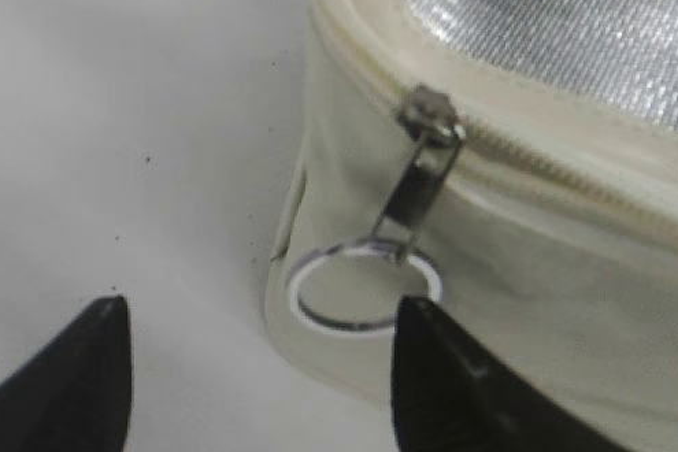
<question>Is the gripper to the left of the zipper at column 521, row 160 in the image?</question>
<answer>Yes.</answer>
